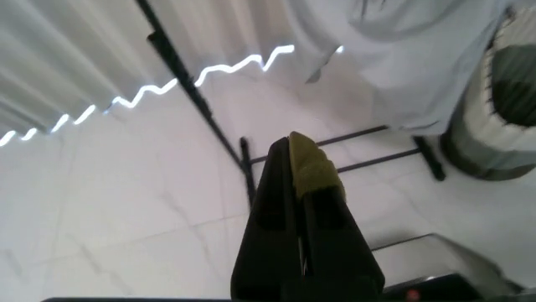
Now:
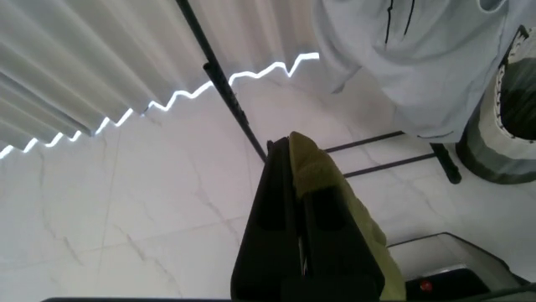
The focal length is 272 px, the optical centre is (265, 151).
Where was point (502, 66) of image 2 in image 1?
[491, 48]
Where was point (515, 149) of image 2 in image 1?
[505, 139]
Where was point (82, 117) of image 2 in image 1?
[36, 114]
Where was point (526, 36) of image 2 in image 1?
[512, 19]
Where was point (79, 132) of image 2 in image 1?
[33, 129]
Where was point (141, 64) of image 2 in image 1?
[101, 54]
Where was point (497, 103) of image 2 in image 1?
[487, 88]
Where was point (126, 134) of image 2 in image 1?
[86, 133]
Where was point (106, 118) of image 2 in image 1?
[65, 115]
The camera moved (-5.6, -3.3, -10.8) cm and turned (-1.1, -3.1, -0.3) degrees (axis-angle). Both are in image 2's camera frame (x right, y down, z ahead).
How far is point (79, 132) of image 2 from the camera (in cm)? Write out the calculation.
In image 1: (33, 129)
Lens distortion: small
With the camera's turn undone = (33, 129) rotated by (1.1, 3.1, 0.3) degrees = (57, 124)
Shift in x = 57 - 79 = -22 px
Pixels from centre = 57 - 265 = -208 px
Depth = (focal length * move right - pixels from centre * move ahead) / shift = (272 * (-5.6) - (-208) * (-10.8)) / (-22) = (-1523.2 - 2246.4) / (-22) = -3769.6 / (-22) = 171.3 cm
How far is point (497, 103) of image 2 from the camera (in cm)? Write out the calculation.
In image 1: (487, 88)
Lens distortion: small
With the camera's turn undone = (487, 88) rotated by (1.1, 3.1, 0.3) degrees = (514, 81)
Shift in y = 81 - 103 = -22 px
Pixels from centre = 81 - 151 = -70 px
Depth = (focal length * move down - pixels from centre * move ahead) / shift = (272 * (-3.3) - (-70) * (-10.8)) / (-22) = (-897.6 - 756) / (-22) = -1653.6 / (-22) = 75.2 cm
